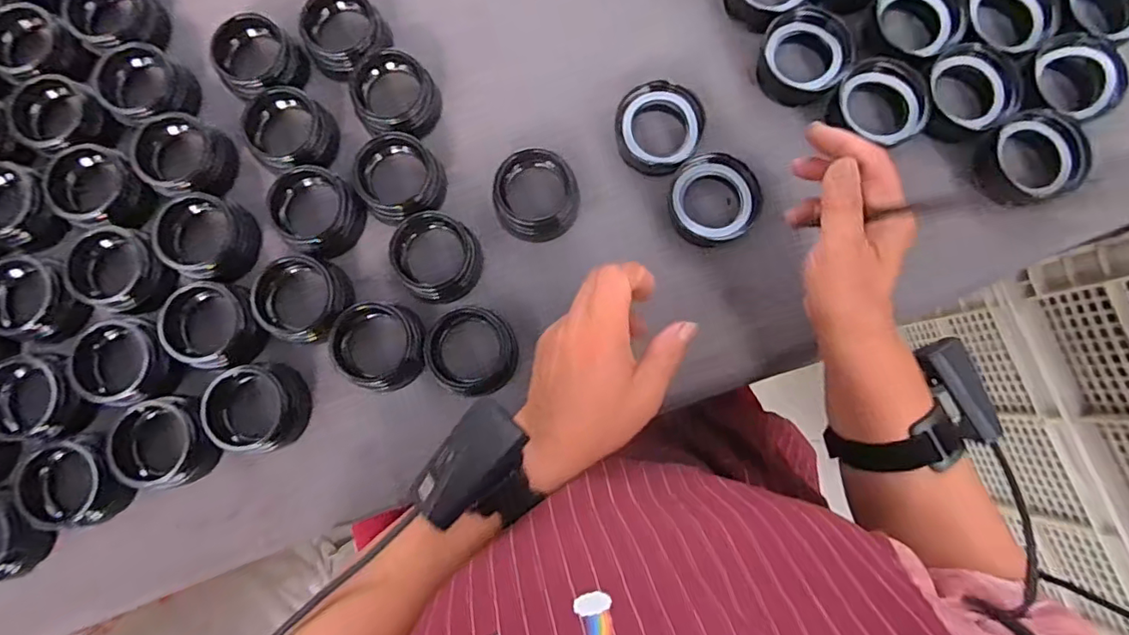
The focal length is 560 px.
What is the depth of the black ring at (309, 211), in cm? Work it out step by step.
Edges: (268, 211), (367, 211)
Real size ~ 7.4 cm
Apparent size = 367 - 268 = 99 px
Depth = focal length * real size / apparent size = 560 * 7.4 / 99 = 41.9 cm
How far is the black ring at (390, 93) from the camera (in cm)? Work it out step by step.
Edges: (349, 92), (440, 92)
Real size ~ 7.2 cm
Apparent size = 440 - 349 = 91 px
Depth = focal length * real size / apparent size = 560 * 7.2 / 91 = 44.3 cm
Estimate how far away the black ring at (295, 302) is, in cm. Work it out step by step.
Edges: (249, 299), (355, 299)
Real size ~ 7.9 cm
Apparent size = 355 - 249 = 106 px
Depth = focal length * real size / apparent size = 560 * 7.9 / 106 = 41.7 cm
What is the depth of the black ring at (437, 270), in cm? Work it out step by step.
Edges: (389, 257), (484, 257)
Real size ~ 7.1 cm
Apparent size = 484 - 389 = 95 px
Depth = focal length * real size / apparent size = 560 * 7.1 / 95 = 41.9 cm
